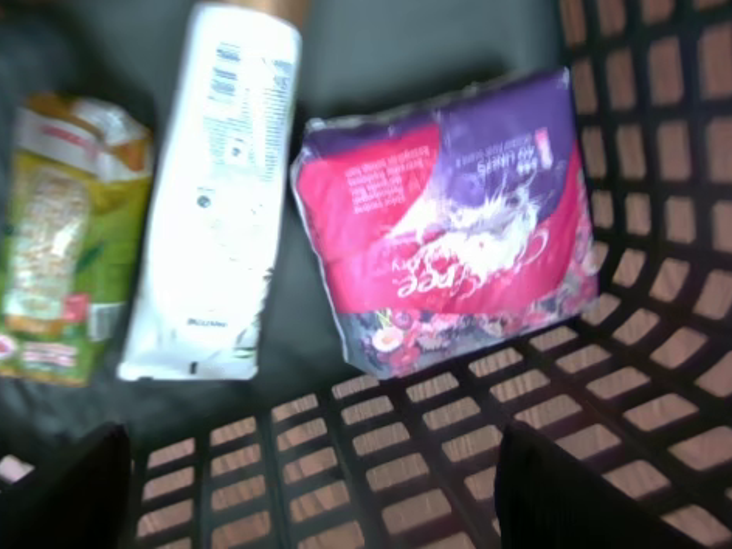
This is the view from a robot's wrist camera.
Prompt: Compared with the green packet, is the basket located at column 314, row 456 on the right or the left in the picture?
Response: Right

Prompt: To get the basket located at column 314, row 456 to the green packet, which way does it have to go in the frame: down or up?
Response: Up

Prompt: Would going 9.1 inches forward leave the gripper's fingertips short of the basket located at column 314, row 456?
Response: No

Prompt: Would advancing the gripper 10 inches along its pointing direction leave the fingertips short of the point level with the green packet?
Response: No

